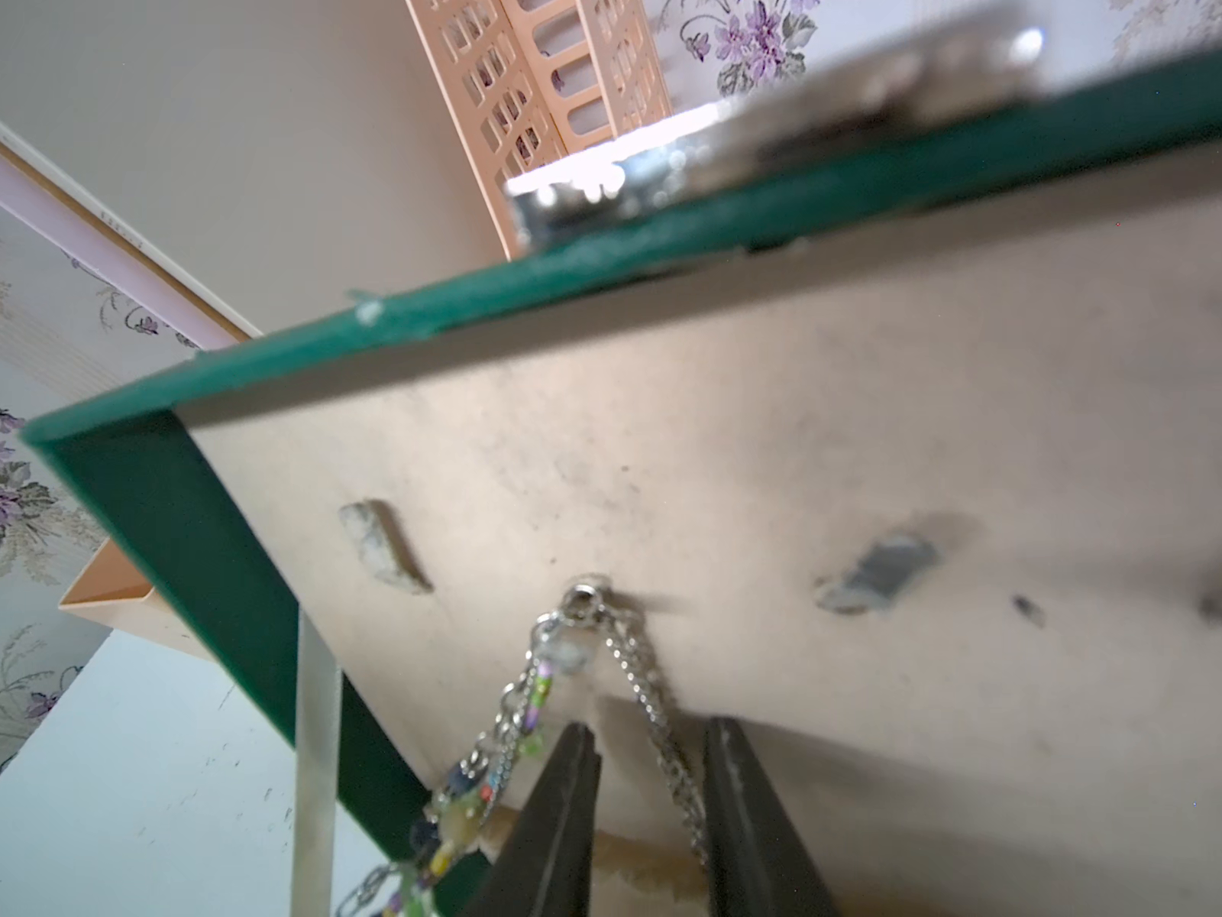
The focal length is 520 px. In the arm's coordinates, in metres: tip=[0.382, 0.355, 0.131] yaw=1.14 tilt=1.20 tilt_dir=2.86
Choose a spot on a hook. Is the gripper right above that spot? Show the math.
Hook: at (586, 596)
Going straight down, the gripper lands at: (642, 748)
Error right in the image ≈ 0.001 m
Error up in the image ≈ 0.015 m
Image right, in the arm's axes = (cos(yaw), sin(yaw)) = (cos(1.14), sin(1.14)) = (0.418, 0.909)
Image up, in the arm's axes = (-sin(yaw), cos(yaw)) = (-0.909, 0.418)
Move = error right * image right + error up * image up = 0.001 * (0.418, 0.909) + 0.015 * (-0.909, 0.418) = (-0.013, 0.007) m
Target = tip + move = (0.382, 0.355) + (-0.013, 0.007) = (0.369, 0.362) m
Distance to move = sqrt((-0.013)^2 + 0.007^2) = 0.015 m
Lined up (within 0.02 m)? 0.015 < 0.02, so yes
